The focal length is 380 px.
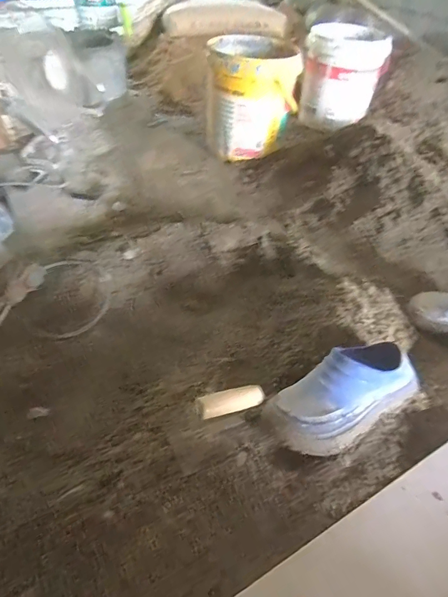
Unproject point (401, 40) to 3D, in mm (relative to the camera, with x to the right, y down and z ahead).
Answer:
(807, -1174, 1748)

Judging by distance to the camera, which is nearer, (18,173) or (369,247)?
(369,247)

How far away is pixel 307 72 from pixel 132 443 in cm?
158.3

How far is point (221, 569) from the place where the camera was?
0.474m

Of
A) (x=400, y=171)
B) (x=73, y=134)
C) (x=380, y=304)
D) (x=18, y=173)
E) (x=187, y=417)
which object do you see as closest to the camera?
(x=187, y=417)

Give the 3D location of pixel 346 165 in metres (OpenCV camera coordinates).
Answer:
(0.373, -0.405, 1.167)

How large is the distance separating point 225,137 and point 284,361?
93.4cm

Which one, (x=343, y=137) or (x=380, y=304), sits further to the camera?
(x=343, y=137)

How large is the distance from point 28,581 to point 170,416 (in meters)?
0.260

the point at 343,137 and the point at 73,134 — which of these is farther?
the point at 73,134

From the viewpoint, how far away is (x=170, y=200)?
1243 millimetres

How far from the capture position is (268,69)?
1180 millimetres

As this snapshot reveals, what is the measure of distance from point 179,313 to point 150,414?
28.5cm

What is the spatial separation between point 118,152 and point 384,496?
52.66 inches

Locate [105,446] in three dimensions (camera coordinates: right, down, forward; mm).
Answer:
(-183, 229, 595)

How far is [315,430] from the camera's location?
1.786 ft

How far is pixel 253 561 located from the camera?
48.4 cm

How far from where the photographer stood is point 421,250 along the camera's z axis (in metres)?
1.012

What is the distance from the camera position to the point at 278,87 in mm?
1229

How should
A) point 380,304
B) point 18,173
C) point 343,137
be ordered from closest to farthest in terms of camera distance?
1. point 380,304
2. point 343,137
3. point 18,173

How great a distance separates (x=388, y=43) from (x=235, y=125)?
0.745 m

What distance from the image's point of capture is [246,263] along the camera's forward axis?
944 millimetres

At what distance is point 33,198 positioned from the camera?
44.81 inches
